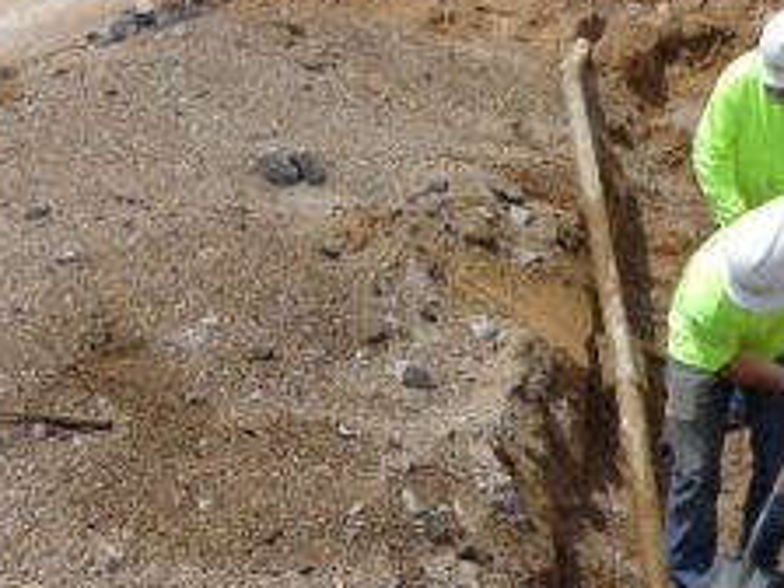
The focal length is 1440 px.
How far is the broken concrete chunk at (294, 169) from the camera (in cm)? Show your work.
Opposite edges: (252, 167), (325, 168)
Physical size: about 32.1 cm
Apparent size = sqrt((325 - 252)^2 + (168 - 167)^2) = 73 px
Depth = focal length * physical size / apparent size = 1440 * 32.1 / 73 = 633.2 cm
